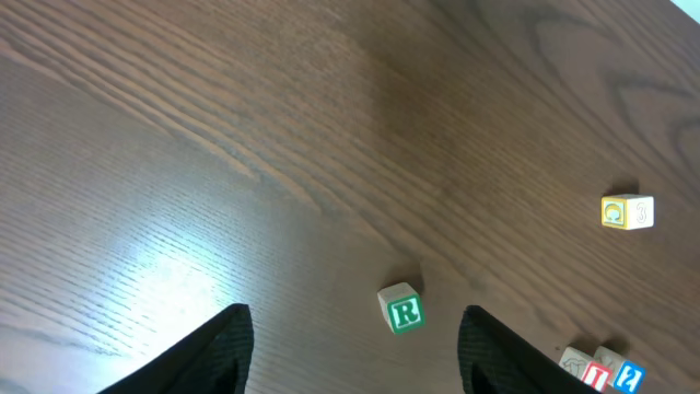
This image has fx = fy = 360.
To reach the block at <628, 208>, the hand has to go right.
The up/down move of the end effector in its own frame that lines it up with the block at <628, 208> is 3.4in down.
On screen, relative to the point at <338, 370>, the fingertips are higher.
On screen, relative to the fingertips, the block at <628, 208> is higher.
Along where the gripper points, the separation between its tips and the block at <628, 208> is 9.0in.
